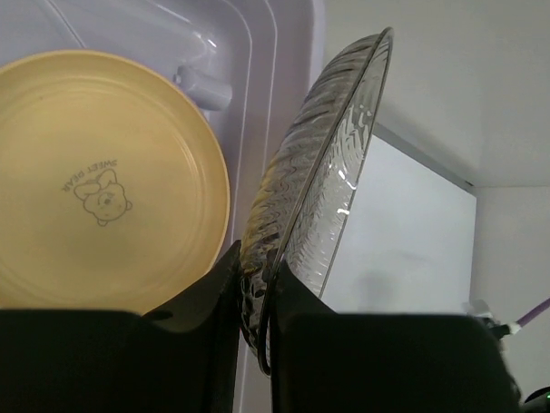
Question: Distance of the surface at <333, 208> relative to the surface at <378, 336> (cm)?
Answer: Estimated: 15.1 centimetres.

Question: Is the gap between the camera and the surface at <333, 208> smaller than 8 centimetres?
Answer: nope

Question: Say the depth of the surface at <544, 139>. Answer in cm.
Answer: Somewhere near 53.6 centimetres.

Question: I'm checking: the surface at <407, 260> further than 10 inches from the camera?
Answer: yep

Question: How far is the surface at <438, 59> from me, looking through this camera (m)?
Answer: 0.377 metres from the camera.

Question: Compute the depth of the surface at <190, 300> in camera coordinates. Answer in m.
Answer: Maybe 0.084 metres.

